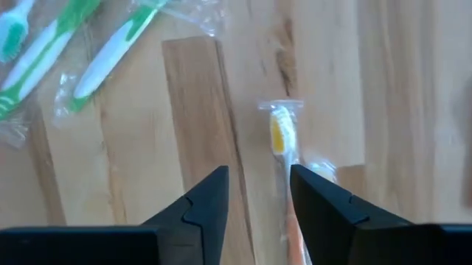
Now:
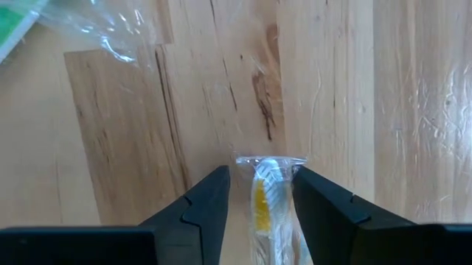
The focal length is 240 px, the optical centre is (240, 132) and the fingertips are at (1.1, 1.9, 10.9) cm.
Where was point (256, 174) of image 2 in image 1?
[273, 113]
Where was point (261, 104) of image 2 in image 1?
[281, 71]
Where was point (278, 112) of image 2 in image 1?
[293, 76]
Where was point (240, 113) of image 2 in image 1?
[268, 77]
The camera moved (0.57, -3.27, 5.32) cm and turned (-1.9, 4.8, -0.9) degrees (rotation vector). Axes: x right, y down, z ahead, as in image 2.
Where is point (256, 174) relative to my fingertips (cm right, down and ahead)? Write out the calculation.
Match in image 1: (273, 113)
Lens distortion: small
With the camera's turn undone = (273, 113) rotated by (1.9, -4.8, 0.9) degrees = (253, 106)
Disparity in y = 106 − 174 = -68 px
Pixels from centre = 106 − 132 = -26 px
Depth = (focal length × move down − pixels from centre × move ahead) ÷ disparity = (240 × (-3.27) − (-26) × 5.32) ÷ (-68) = (-784.8 − (-138.32)) ÷ (-68) = -646.48 ÷ (-68) = 9.5 cm
Right of the camera = (x − centre x) × depth ÷ focal length = (256 − 240) × 9.5 ÷ 240 = 0.6 cm
Down from the camera = (y − centre y) × depth ÷ focal length = (174 − 132) × 9.5 ÷ 240 = 1.7 cm
Offset = (right, down, depth) − fingertips = (0.6, 1.7, 9.5) − (1.1, 1.9, 10.9) = (-0.5, -0.2, -1.4) cm
Would closing now pinch that exact spot? yes
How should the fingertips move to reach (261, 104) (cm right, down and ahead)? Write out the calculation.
Match in image 1: (281, 71)
Lens distortion: small
With the camera's turn undone = (281, 71) rotated by (1.9, -4.8, 0.9) degrees = (262, 64)
Disparity in y = 64 − 104 = -40 px
Pixels from centre = 64 − 132 = -68 px
Depth = (focal length × move down − pixels from centre × move ahead) ÷ disparity = (240 × (-3.27) − (-68) × 5.32) ÷ (-40) = (-784.8 − (-361.76)) ÷ (-40) = -423.04 ÷ (-40) = 10.6 cm
Right of the camera = (x − centre x) × depth ÷ focal length = (261 − 240) × 10.6 ÷ 240 = 0.9 cm
Down from the camera = (y − centre y) × depth ÷ focal length = (104 − 132) × 10.6 ÷ 240 = -1.2 cm
Offset = (right, down, depth) − fingertips = (0.9, -1.2, 10.6) − (1.1, 1.9, 10.9) = (-0.2, -3.1, -0.3) cm
Would closing now pinch that exact spot? no
